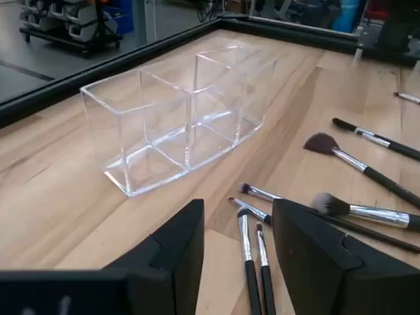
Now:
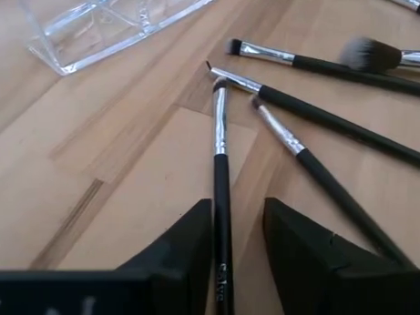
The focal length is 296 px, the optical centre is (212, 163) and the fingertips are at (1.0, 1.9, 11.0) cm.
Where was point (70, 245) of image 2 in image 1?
out of view
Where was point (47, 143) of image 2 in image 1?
[121, 245]
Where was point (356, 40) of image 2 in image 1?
[322, 195]
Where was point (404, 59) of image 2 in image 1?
[351, 210]
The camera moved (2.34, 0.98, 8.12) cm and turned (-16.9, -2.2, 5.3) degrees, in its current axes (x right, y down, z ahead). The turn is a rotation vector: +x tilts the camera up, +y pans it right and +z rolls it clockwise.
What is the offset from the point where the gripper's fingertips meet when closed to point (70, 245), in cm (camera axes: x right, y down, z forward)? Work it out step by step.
In image 1: out of view, so can't triangulate
Depth ≈ 10.9 cm
Right of the camera = (x − centre x) × depth ÷ focal length = (70 − 212) × 10.9 ÷ 296 = -5.2 cm
Down from the camera = (y − centre y) × depth ÷ focal length = (245 − 163) × 10.9 ÷ 296 = 3.0 cm
Offset = (right, down, depth) − fingertips = (-5.2, 3.0, 10.9) − (1.0, 1.9, 11.0) = (-6.2, 1.1, -0.1) cm
Would the fingertips close on that exact spot? no
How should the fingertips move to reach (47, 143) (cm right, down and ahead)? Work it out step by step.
In image 1: (121, 245)
Lens distortion: small
Without the rotation = (121, 245) rotated by (16.9, 2.2, -5.3) degrees = (140, 162)
Disparity in x = 140 − 47 = 93 px
Pixels from centre = 140 − 212 = -72 px
Depth = (focal length × move right − pixels from centre × move ahead) ÷ disparity = (296 × 2.34 − (-72) × 8.12) ÷ 93 = (692.64 − (-584.64)) ÷ 93 = 1277.28 ÷ 93 = 13.7 cm
Right of the camera = (x − centre x) × depth ÷ focal length = (47 − 212) × 13.7 ÷ 296 = -7.6 cm
Down from the camera = (y − centre y) × depth ÷ focal length = (143 − 163) × 13.7 ÷ 296 = -0.9 cm
Offset = (right, down, depth) − fingertips = (-7.6, -0.9, 13.7) − (1.0, 1.9, 11.0) = (-8.6, -2.8, 2.7) cm
Would the fingertips close on that exact spot? no
